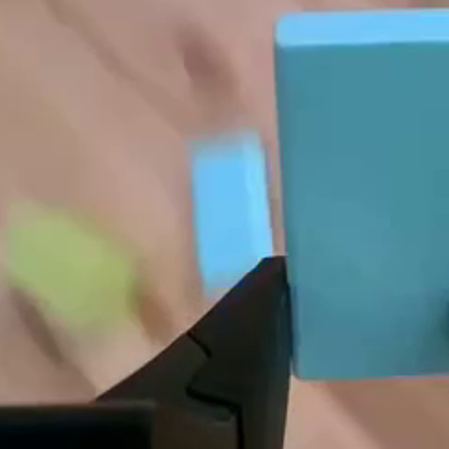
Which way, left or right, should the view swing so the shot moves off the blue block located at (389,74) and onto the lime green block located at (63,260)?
Left
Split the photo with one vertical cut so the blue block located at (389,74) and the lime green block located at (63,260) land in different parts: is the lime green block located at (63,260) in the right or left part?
Left
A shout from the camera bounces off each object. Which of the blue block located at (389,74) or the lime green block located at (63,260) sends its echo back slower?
The lime green block
